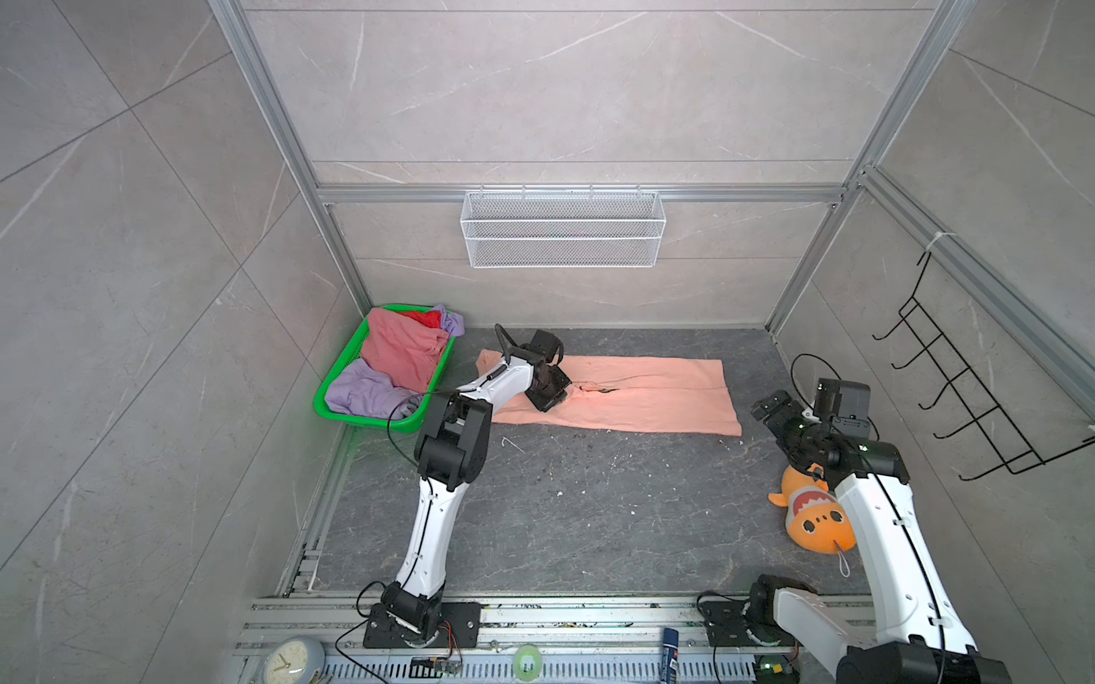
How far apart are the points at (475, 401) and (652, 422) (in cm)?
53.9
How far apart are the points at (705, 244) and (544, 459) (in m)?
0.672
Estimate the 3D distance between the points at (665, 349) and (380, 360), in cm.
77.1
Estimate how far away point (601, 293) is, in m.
1.169
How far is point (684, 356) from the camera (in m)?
1.169
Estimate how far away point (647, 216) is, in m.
0.938
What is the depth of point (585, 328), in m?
1.232
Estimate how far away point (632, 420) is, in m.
1.019
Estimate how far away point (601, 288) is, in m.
1.166
